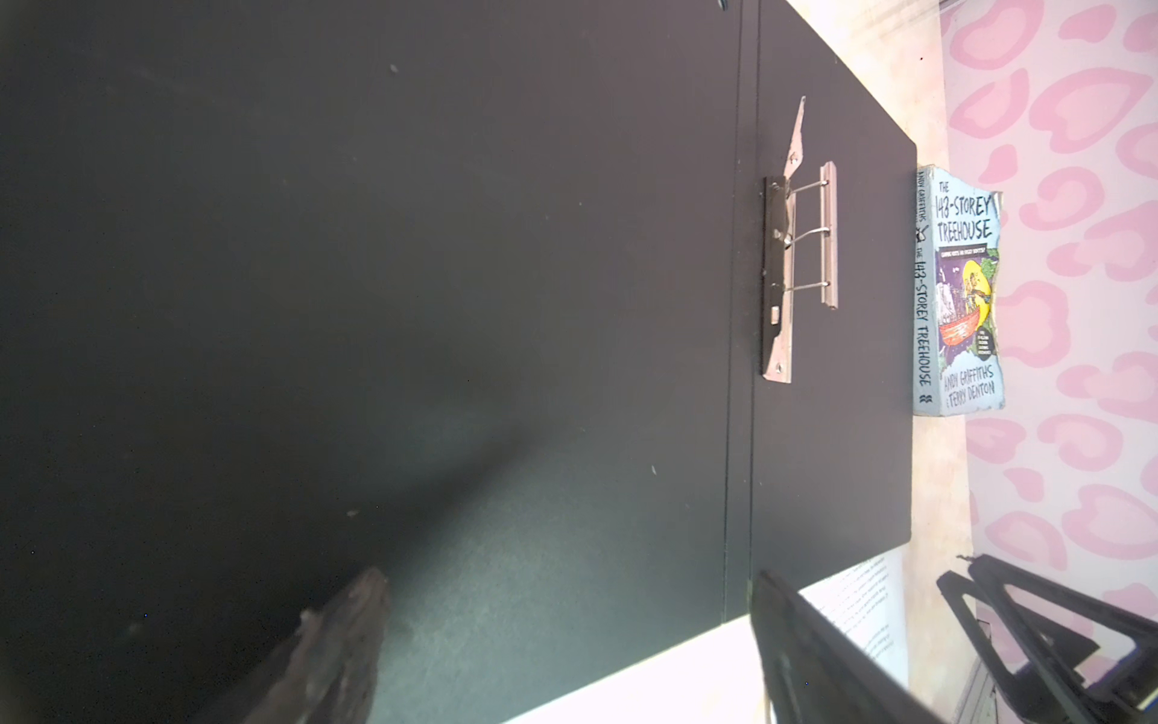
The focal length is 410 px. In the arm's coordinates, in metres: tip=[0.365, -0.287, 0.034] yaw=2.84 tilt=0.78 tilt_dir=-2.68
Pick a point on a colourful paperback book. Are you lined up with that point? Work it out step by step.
Colourful paperback book: pixel (959, 385)
Spot straight below the gripper: (502, 553)
Error right in the image ≈ 0.429 m
Error up in the image ≈ 0.041 m
Image right, in the arm's axes = (cos(yaw), sin(yaw)) = (cos(2.84), sin(2.84)) = (-0.955, 0.297)
Image up, in the arm's axes = (-sin(yaw), cos(yaw)) = (-0.297, -0.955)
Move = error right * image right + error up * image up = 0.429 * (-0.955, 0.297) + 0.041 * (-0.297, -0.955) = (-0.422, 0.088) m
Target = tip + move = (0.365, -0.287) + (-0.422, 0.088) = (-0.057, -0.199) m
Length of the move = sqrt((-0.422)^2 + 0.088^2) = 0.431 m
Lined up (within 0.02 m)? 0.431 >= 0.02, so no
